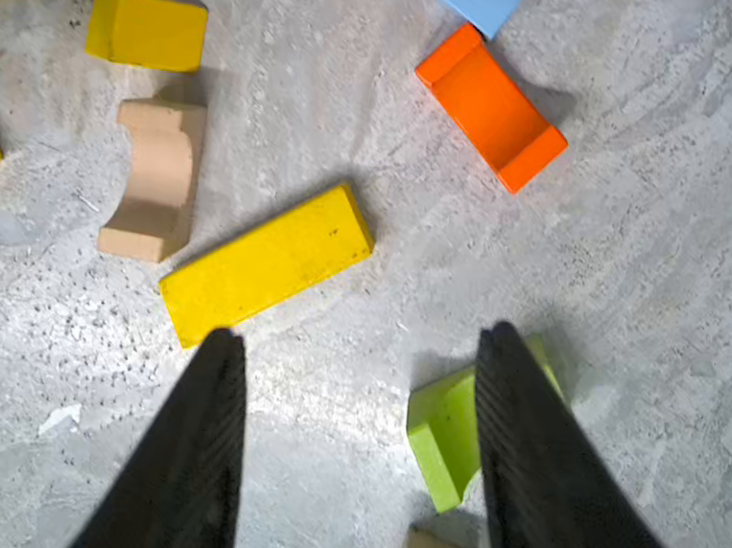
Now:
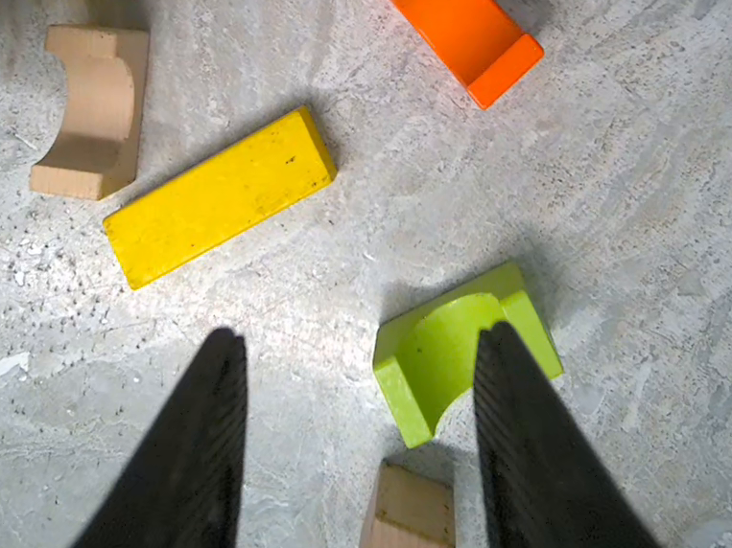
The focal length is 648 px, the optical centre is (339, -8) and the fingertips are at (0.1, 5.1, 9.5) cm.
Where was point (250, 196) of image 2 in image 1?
[296, 264]
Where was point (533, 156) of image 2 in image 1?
[556, 237]
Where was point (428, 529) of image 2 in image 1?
out of view
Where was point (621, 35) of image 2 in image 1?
[636, 128]
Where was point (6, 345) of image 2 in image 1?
[59, 396]
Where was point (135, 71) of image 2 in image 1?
[194, 143]
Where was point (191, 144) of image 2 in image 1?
[240, 213]
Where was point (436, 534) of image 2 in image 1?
out of view
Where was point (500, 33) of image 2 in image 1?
[527, 122]
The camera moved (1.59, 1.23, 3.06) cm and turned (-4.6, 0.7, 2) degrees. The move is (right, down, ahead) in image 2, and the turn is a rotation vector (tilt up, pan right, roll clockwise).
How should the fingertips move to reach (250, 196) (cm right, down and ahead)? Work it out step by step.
Same point in image 1: (296, 264)
Lens distortion: small
With the camera's turn undone = (296, 264) rotated by (4.6, -0.7, -2) degrees = (298, 206)
Shift in x = 298 - 250 = 48 px
Pixels from centre = 298 - 339 = -41 px
Depth = (focal length × move right - pixels from centre × move ahead) / shift = (648 × 1.59 - (-41) × 3.06) / 48 = (1030.32 - (-125.46)) / 48 = 1155.78 / 48 = 24.1 cm
Right of the camera ≈ -3.3 cm
Down from the camera ≈ 7.1 cm
From the fingertips = (right, down, depth) - fingertips = (-3.3, 7.1, 24.1) - (0.1, 5.1, 9.5) = (-3.4, 2.0, 14.6) cm
Between the fingers? no
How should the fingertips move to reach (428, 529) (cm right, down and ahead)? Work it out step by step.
Same point in image 1: out of view, so can't triangulate
Estimated depth ≈ 23.3 cm
Right of the camera ≈ 3.2 cm
Down from the camera ≈ 18.1 cm
From the fingertips = (right, down, depth) - fingertips = (3.2, 18.1, 23.3) - (0.1, 5.1, 9.5) = (3.1, 13.0, 13.8) cm
Between the fingers? no
